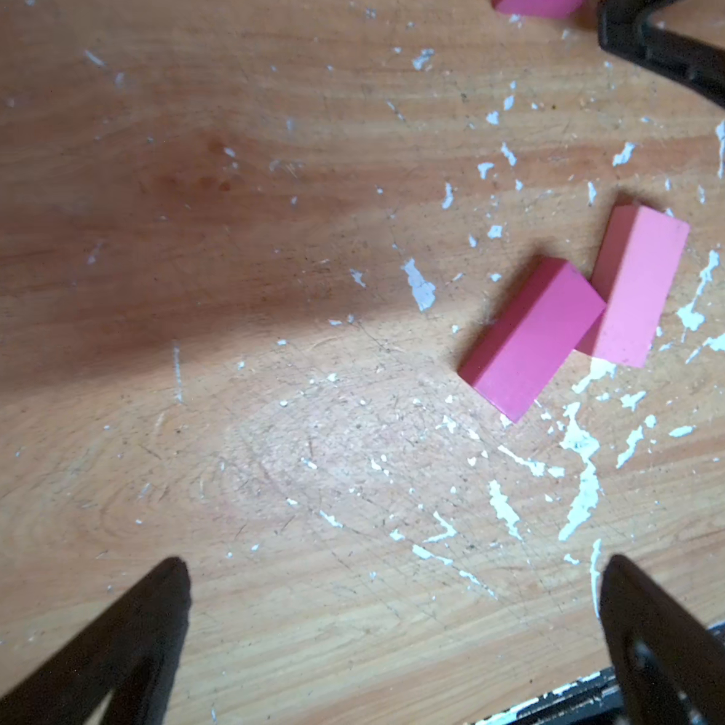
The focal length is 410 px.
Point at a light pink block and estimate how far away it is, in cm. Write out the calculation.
Position in the image: (634, 287)
Edges: (592, 272), (667, 296)
Apparent span = √((667 - 592)² + (296 - 272)²) = 79 px
True span ≈ 3.3 cm
Depth = focal length × true span / apparent span = 410 × 3.3 / 79 = 17.1 cm
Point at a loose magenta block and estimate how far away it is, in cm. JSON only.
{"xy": [532, 338], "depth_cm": 16.4}
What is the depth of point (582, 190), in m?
0.17
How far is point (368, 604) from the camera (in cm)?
18.9
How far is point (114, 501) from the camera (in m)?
0.15
